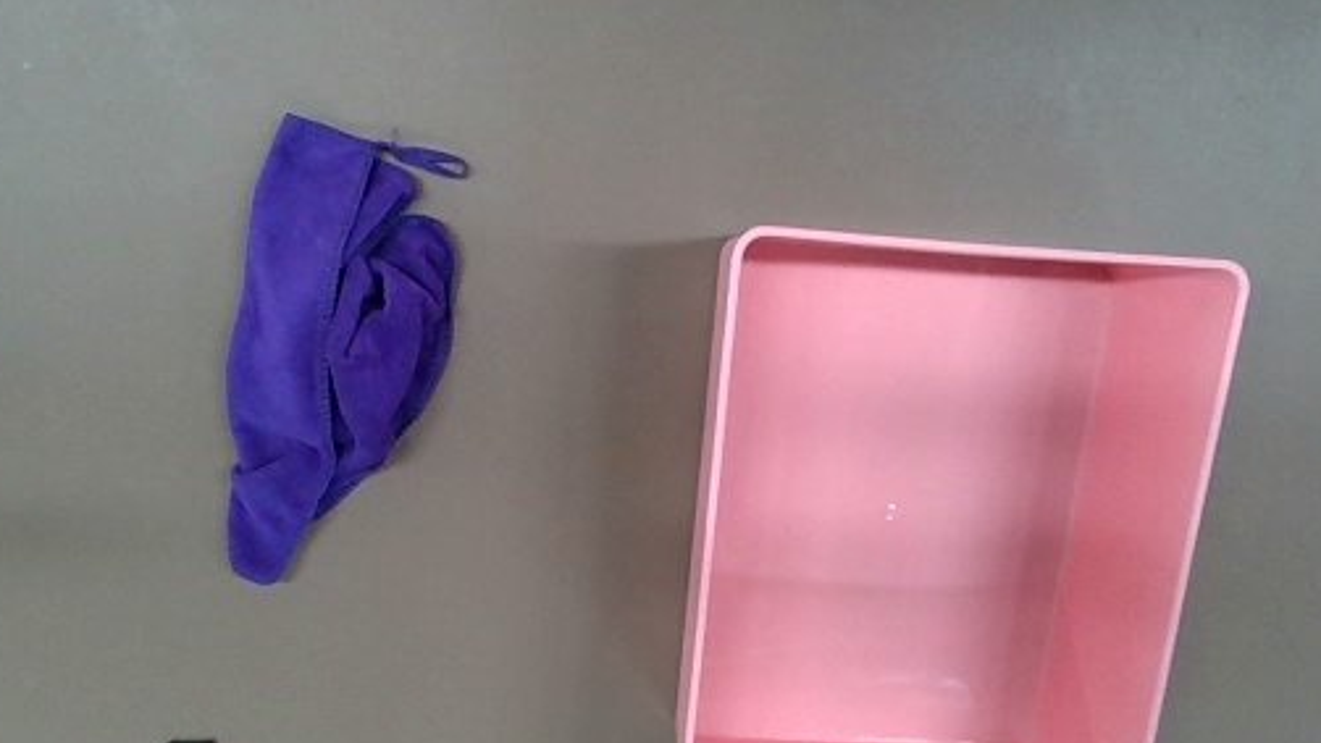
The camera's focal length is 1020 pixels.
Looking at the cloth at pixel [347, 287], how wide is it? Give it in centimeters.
11.3 centimeters

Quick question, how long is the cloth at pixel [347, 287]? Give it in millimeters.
209 millimeters

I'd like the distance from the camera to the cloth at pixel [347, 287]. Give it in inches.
20.6 inches

